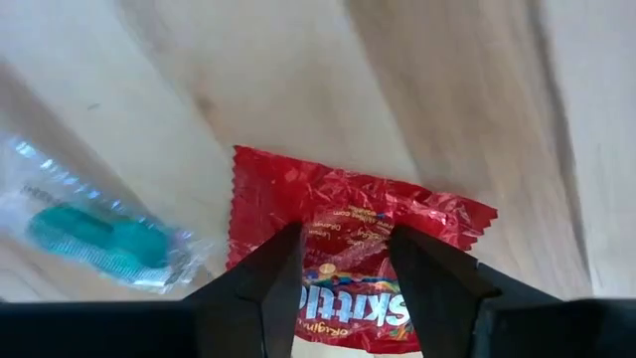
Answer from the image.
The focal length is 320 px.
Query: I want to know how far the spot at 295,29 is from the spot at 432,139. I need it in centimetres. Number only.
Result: 4
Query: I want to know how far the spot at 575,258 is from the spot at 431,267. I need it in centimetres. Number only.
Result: 6
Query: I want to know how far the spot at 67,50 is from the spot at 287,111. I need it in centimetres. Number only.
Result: 5
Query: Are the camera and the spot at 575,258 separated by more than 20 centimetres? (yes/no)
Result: no
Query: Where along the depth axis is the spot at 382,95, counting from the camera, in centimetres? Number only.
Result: 7
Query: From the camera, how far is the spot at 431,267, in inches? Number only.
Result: 3
